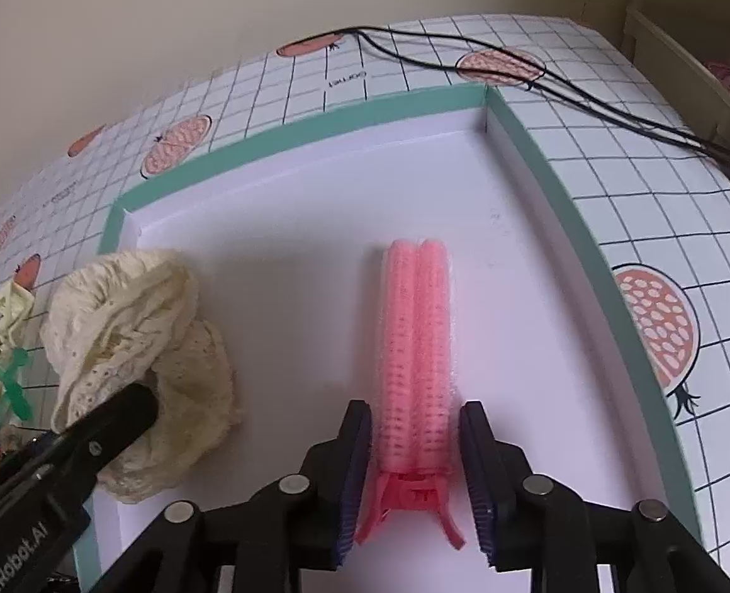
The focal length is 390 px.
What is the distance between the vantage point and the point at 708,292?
0.129 meters

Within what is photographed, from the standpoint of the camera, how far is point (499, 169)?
0.182m

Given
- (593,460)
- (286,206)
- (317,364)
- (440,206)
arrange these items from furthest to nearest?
1. (286,206)
2. (440,206)
3. (317,364)
4. (593,460)

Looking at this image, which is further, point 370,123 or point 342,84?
point 342,84

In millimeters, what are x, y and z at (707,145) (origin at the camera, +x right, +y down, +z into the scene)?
(216, -103, 163)

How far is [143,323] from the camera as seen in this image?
0.128 metres

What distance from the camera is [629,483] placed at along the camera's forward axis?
4.06 inches

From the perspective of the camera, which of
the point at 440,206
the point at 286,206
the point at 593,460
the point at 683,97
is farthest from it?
the point at 683,97

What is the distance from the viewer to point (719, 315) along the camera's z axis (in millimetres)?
123

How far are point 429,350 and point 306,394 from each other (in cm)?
5.6

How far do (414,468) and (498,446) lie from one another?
26 mm

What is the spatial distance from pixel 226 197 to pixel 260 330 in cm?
9.3

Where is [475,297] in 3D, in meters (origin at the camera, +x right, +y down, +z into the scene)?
(0.044, 0.000, 0.152)

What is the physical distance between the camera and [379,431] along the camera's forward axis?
11.3 centimetres

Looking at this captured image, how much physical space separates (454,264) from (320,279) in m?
0.059

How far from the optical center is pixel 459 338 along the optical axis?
0.145m

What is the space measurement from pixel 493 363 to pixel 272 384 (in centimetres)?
8.8

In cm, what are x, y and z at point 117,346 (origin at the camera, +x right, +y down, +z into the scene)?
(-9.0, 1.7, 11.9)

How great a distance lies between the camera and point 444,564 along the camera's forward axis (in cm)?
10.8

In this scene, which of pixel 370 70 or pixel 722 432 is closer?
pixel 722 432

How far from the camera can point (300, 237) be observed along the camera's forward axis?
0.607 ft

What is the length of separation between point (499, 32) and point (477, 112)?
155 millimetres

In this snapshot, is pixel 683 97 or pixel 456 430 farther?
pixel 683 97
